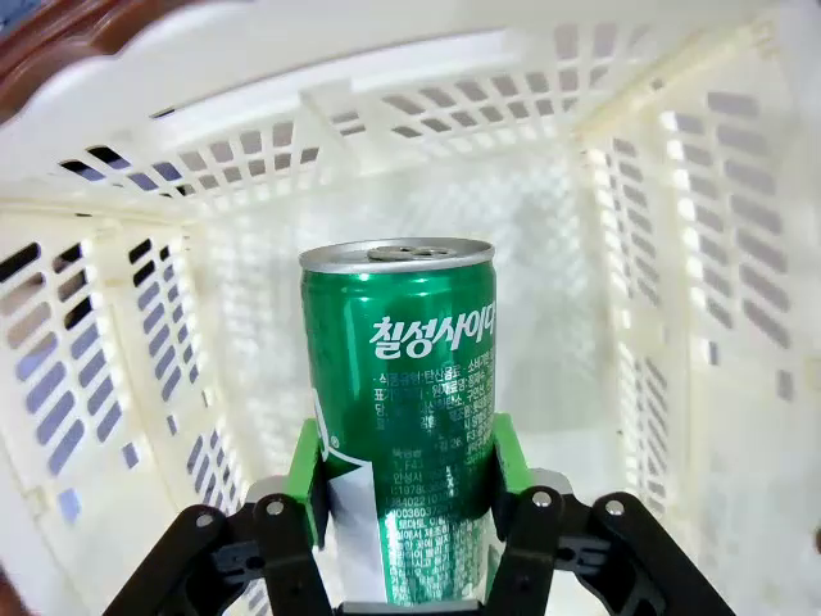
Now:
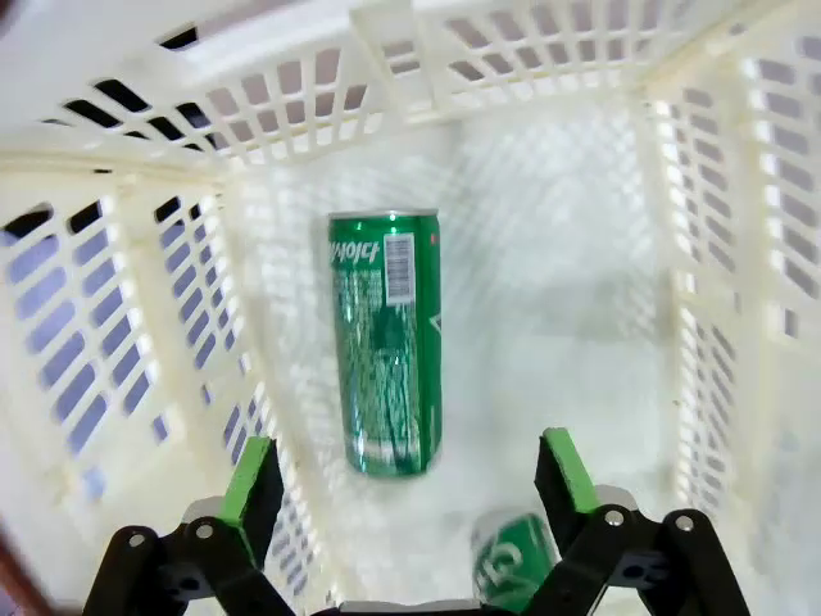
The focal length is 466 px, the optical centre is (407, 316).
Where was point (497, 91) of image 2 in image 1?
[439, 147]
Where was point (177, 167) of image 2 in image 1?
[150, 212]
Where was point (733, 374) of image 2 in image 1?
[665, 402]
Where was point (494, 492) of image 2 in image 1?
hidden
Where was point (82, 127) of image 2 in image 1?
[71, 179]
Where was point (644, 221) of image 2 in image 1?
[581, 262]
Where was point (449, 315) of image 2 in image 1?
hidden
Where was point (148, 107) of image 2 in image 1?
[130, 166]
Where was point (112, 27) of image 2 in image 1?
[101, 106]
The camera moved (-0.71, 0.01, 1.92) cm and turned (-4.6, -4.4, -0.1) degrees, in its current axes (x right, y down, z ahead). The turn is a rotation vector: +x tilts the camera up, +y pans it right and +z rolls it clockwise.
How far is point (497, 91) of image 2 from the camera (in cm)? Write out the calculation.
In image 1: (439, 147)
Lens distortion: too large to triangulate
Depth by eye ~ 18.6 cm
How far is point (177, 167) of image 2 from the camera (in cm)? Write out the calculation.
In image 1: (150, 212)
Lens distortion: too large to triangulate
Depth by eye ~ 17.7 cm
